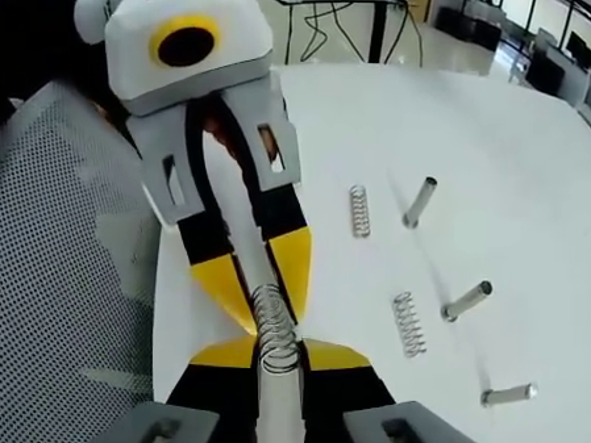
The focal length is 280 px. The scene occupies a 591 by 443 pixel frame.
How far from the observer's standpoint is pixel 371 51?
683mm

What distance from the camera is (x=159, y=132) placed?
0.12 meters

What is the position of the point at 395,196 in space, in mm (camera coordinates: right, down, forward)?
(109, -27, 290)

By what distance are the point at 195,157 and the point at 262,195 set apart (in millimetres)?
40

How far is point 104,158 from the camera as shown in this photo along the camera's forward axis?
215mm

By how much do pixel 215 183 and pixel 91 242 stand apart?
14.7cm

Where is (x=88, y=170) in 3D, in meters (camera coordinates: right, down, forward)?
(-0.180, -0.047, 0.194)

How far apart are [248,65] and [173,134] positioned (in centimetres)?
4.9

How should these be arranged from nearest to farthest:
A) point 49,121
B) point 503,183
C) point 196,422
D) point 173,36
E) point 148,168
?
point 196,422, point 173,36, point 148,168, point 49,121, point 503,183

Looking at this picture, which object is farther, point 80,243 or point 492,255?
point 492,255

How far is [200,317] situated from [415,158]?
1.012ft

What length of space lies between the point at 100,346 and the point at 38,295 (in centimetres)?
6.7

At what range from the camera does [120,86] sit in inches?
3.54

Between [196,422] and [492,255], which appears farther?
[492,255]

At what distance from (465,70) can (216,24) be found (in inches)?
125.99

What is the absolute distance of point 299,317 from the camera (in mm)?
133

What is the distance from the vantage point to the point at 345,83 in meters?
0.45

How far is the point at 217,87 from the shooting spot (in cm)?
11.9

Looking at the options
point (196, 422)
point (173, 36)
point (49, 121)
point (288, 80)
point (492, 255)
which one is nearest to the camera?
point (196, 422)

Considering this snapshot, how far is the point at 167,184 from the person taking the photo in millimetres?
125

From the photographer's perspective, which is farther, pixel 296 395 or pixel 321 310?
pixel 321 310

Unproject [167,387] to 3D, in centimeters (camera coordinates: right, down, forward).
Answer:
(-9.3, 12.4, 16.6)

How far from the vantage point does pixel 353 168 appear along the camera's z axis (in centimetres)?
31.3
